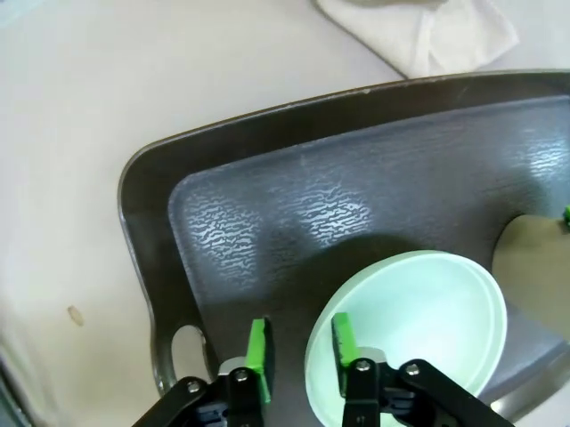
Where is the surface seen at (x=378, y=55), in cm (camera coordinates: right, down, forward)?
(6.5, -10.8, 18.6)

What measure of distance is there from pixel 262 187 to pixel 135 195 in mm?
68

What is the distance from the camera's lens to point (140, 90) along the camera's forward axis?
0.164 m

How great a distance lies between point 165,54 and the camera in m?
0.164

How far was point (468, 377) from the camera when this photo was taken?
0.492 feet

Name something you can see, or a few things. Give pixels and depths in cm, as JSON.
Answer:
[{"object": "pale cloth", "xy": [427, 28], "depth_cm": 17.9}, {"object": "mint green bowl", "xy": [418, 311], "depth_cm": 15.8}]

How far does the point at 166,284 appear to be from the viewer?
16.5cm

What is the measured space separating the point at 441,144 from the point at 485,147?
40mm

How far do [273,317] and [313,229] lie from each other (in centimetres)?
5.6

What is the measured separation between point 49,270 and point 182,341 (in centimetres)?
9.5

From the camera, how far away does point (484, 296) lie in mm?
146

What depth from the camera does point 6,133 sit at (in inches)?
5.84

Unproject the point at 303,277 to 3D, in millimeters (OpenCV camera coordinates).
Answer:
(14, 33, 184)

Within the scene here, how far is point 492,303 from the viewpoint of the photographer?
0.145 m

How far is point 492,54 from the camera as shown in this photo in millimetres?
188

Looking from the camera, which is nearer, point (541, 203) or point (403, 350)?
point (403, 350)
